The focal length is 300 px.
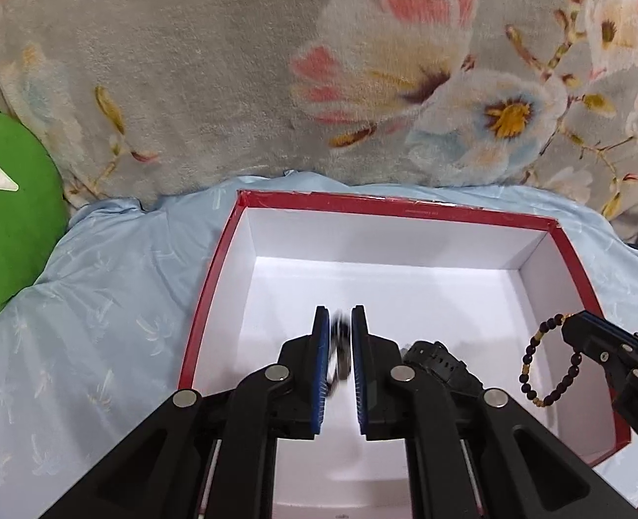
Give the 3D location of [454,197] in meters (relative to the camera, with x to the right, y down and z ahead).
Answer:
(0.188, -0.085, 0.384)

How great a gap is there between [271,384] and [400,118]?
312 millimetres

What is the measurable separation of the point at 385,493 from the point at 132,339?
27.2 centimetres

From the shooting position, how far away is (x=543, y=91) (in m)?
0.241

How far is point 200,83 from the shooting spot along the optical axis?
0.830 ft

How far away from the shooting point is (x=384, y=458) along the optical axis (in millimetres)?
202

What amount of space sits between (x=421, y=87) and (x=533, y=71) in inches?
5.51

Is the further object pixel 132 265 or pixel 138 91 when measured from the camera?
pixel 132 265

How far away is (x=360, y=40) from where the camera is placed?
21.9 cm

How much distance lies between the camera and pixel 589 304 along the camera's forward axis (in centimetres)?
19.5

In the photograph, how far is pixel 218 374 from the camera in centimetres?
20.9

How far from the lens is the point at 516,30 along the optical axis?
0.189 meters

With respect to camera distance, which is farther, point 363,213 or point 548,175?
point 548,175

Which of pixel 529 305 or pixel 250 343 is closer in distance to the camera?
pixel 250 343

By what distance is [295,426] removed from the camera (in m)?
0.066

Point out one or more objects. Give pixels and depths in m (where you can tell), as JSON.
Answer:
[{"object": "grey floral blanket", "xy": [339, 64], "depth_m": 0.243}, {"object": "red box", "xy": [221, 256], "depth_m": 0.221}, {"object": "silvery chain", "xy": [339, 349]}, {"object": "black watch", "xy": [440, 359], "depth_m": 0.220}, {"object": "bracelet", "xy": [543, 362]}]

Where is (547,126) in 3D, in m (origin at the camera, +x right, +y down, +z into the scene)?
(0.303, -0.171, 0.288)

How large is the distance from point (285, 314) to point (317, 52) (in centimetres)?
24.8
